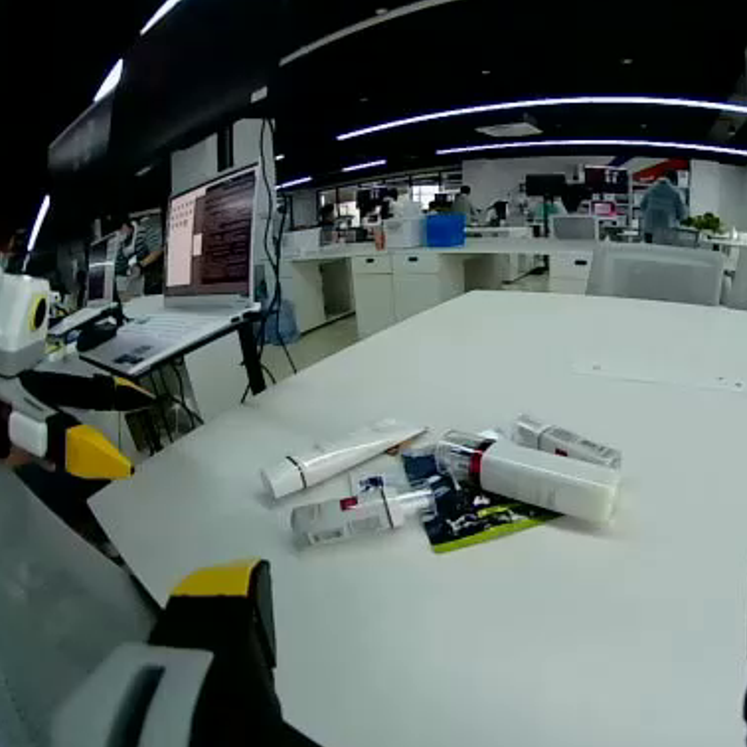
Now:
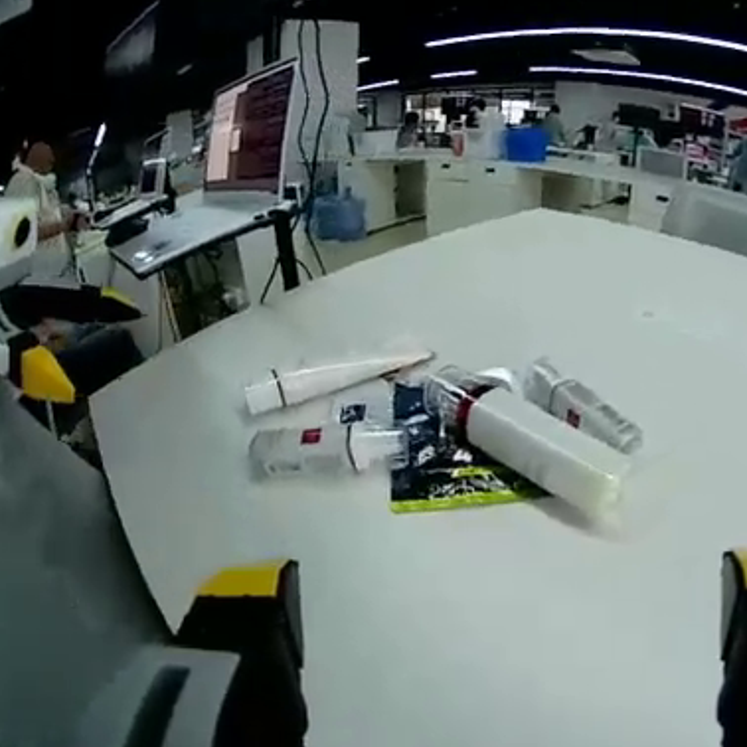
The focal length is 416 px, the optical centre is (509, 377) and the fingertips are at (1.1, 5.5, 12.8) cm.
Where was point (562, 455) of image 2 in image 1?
[567, 480]
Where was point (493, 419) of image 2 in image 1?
[502, 465]
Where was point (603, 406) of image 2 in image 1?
[583, 441]
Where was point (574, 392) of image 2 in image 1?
[556, 435]
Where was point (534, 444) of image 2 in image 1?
[542, 476]
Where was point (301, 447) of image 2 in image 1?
[342, 514]
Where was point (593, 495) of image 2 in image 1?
[599, 505]
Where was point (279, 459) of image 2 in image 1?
[321, 528]
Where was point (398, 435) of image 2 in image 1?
[425, 493]
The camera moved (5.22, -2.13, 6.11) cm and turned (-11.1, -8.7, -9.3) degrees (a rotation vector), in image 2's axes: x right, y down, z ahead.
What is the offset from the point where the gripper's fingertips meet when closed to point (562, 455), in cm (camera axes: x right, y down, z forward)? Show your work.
Match in image 1: (567, 480)
Lens distortion: small
Without the rotation = (567, 480) rotated by (11.1, 8.7, 9.3) degrees = (619, 412)
Disparity in x = 619 − 562 = 57 px
Pixels from centre = 619 − 509 = 110 px
Depth = (focal length × move right − pixels from centre × move ahead) ÷ disparity = (416 × 5.22 − 110 × 6.11) ÷ 57 = (2171.52 − 672.1) ÷ 57 = 1499.42 ÷ 57 = 26.3 cm
Right of the camera ≈ 3.4 cm
Down from the camera ≈ 5.1 cm
Offset = (right, down, depth) − fingertips = (3.4, 5.1, 26.3) − (1.1, 5.5, 12.8) = (2.3, -0.4, 13.5) cm
Would the fingertips close on that exact spot? no
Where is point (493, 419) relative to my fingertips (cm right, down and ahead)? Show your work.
Match in image 1: (502, 465)
Lens distortion: small
Without the rotation = (502, 465) rotated by (11.1, 8.7, 9.3) degrees = (557, 387)
Disparity in x = 557 − 493 = 64 px
Pixels from centre = 557 − 509 = 48 px
Depth = (focal length × move right − pixels from centre × move ahead) ÷ disparity = (416 × 5.22 − 48 × 6.11) ÷ 64 = (2171.52 − 293.28) ÷ 64 = 1878.24 ÷ 64 = 29.3 cm
Right of the camera = (x − centre x) × depth ÷ focal length = (493 − 509) × 29.3 ÷ 416 = -1.1 cm
Down from the camera = (y − centre y) × depth ÷ focal length = (419 − 377) × 29.3 ÷ 416 = 3.0 cm
Offset = (right, down, depth) − fingertips = (-1.1, 3.0, 29.3) − (1.1, 5.5, 12.8) = (-2.2, -2.5, 16.5) cm
Would the fingertips close on that exact spot? no
